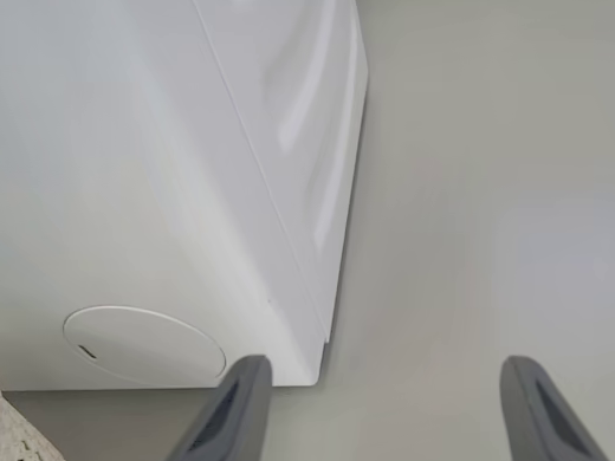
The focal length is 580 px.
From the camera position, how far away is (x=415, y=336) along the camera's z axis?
0.424 m

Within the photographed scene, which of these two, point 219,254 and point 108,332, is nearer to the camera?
point 219,254

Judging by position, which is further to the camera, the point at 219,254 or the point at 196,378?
the point at 196,378

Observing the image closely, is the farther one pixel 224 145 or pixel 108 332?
pixel 108 332

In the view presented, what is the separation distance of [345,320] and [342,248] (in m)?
0.065

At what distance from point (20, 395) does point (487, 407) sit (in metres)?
0.378

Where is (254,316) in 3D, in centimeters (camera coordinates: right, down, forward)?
(-3.0, 5.0, 33.9)

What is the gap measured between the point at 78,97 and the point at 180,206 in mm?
63

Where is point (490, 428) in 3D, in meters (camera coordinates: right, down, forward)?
(0.118, 0.129, 0.359)

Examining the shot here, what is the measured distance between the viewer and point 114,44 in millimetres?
215

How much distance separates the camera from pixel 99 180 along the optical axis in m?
0.269

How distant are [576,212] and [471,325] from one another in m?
0.140

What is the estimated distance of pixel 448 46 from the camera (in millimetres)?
676

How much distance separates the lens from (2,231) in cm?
31.0

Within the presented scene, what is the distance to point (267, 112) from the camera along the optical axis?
34.4 centimetres

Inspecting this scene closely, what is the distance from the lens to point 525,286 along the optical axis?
42.6 centimetres

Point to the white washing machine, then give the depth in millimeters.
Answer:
(83, 151), 258 millimeters

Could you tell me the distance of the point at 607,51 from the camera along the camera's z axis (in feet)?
1.953
